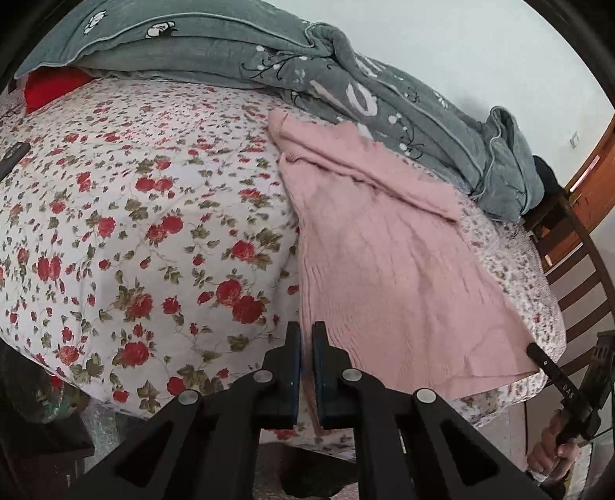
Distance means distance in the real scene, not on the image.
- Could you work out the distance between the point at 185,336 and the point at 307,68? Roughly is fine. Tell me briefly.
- Roughly 22 in in a straight line.
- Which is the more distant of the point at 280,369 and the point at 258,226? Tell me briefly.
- I'd go with the point at 258,226.
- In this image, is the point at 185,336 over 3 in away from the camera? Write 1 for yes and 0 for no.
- 1
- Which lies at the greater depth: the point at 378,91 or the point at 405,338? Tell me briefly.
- It would be the point at 378,91.
